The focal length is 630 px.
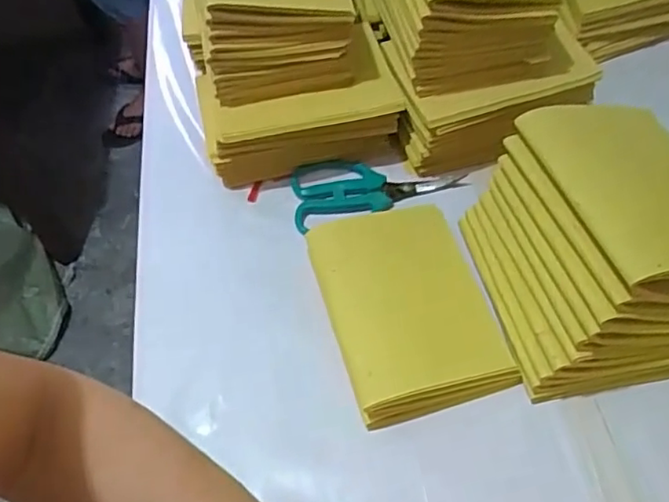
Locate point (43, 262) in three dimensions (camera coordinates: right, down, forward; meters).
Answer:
(-0.771, 0.030, 1.659)

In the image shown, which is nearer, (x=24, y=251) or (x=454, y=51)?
(x=454, y=51)

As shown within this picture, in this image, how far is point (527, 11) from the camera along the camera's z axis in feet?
1.613

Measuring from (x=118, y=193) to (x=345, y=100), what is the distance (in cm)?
140.2

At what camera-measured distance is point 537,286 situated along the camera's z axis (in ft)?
1.426

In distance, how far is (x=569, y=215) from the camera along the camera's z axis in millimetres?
404

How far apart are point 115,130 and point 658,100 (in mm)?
1632

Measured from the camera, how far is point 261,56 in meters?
0.517

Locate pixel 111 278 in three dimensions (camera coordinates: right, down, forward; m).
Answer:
(-0.593, 0.072, 1.666)

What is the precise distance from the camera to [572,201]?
400mm

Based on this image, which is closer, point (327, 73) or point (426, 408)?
point (426, 408)

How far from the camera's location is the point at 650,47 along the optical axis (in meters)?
0.659

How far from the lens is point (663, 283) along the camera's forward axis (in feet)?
1.186

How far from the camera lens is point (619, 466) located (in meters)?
0.462

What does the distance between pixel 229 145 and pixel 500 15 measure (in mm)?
244

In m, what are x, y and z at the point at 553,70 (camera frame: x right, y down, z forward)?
(0.187, -0.154, 0.534)

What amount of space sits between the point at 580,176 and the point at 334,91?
239 millimetres

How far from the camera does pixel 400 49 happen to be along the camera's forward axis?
60.5 cm

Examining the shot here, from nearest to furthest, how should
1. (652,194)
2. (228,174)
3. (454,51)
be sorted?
(652,194) < (454,51) < (228,174)

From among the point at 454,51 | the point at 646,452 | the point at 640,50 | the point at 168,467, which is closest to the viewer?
the point at 168,467

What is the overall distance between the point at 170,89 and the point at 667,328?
0.496 meters

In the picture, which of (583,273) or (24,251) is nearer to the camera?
(583,273)

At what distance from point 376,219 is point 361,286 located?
0.069m
